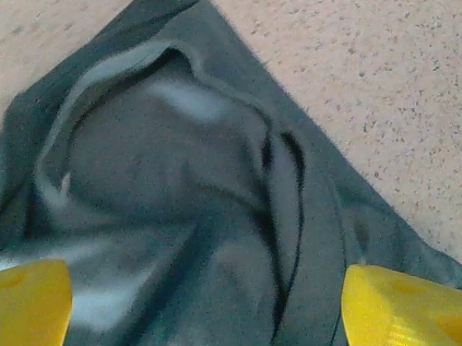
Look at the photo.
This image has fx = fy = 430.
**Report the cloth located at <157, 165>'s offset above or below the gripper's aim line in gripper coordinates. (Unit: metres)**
Down by 0.034 metres.

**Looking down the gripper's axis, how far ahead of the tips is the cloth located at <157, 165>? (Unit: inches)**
Approximately 4.1 inches.

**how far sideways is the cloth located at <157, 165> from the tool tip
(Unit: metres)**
Left by 0.023 metres.

